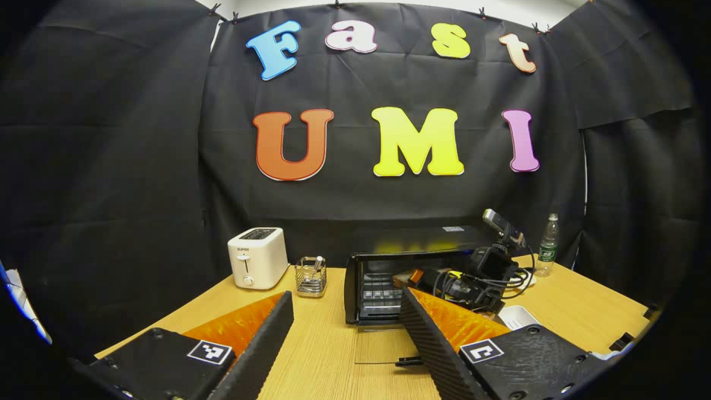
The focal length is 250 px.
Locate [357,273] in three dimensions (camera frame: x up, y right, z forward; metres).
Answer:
(-0.154, 0.004, 0.428)

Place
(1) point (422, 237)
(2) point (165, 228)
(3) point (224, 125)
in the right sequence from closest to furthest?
(1) point (422, 237) < (2) point (165, 228) < (3) point (224, 125)

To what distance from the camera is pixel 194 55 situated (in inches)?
26.08

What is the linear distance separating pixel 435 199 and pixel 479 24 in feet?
3.360

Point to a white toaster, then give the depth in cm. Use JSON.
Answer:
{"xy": [256, 257], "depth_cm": 56.2}

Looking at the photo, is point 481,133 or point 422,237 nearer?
point 422,237

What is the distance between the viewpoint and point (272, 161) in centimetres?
83.7

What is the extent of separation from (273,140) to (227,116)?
0.233 m

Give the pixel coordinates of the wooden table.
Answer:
(322, 382)

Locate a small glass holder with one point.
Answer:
[310, 277]

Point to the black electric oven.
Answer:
(398,267)

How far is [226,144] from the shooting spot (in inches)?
31.87

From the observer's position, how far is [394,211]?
83.0 cm

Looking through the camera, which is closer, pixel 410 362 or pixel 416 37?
pixel 410 362

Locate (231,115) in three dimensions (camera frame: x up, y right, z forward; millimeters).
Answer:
(372, -489, 811)

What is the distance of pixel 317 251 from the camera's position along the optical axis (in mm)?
835

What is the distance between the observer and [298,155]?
0.843 meters

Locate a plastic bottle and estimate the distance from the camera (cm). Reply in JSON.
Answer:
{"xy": [548, 244], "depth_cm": 53.4}

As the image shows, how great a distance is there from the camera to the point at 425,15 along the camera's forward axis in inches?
31.25

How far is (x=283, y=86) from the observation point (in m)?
0.848

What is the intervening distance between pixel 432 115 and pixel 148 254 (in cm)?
116.5

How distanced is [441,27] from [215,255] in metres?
1.517
